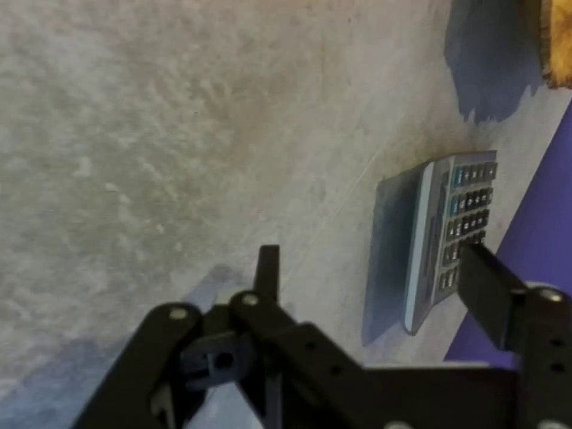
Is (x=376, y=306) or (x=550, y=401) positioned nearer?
(x=550, y=401)

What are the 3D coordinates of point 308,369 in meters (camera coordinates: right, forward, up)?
(0.004, 0.086, -0.031)

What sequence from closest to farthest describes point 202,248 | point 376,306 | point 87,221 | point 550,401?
1. point 550,401
2. point 87,221
3. point 202,248
4. point 376,306

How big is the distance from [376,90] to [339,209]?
0.063 meters

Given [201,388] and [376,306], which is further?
[376,306]

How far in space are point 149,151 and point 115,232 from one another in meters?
0.027

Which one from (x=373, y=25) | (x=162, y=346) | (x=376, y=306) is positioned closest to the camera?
(x=162, y=346)

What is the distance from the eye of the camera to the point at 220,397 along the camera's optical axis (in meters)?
0.181

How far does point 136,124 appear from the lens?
132mm

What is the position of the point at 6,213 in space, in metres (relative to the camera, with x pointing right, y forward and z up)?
(-0.071, 0.112, 0.000)

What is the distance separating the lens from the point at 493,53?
316 millimetres

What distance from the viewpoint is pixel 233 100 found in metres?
0.157

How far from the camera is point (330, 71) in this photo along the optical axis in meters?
0.192

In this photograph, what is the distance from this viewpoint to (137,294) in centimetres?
14.4

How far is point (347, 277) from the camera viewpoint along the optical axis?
0.234 meters

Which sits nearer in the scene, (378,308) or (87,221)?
(87,221)

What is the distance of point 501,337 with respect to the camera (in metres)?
0.133

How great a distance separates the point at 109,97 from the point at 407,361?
0.276 m

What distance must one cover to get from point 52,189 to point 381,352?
0.746 feet

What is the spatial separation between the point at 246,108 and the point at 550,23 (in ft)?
0.722

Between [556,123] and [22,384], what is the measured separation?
0.533 m

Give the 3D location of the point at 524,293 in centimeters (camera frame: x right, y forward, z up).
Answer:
(6.8, 12.4, -2.2)

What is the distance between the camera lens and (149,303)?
0.485 feet
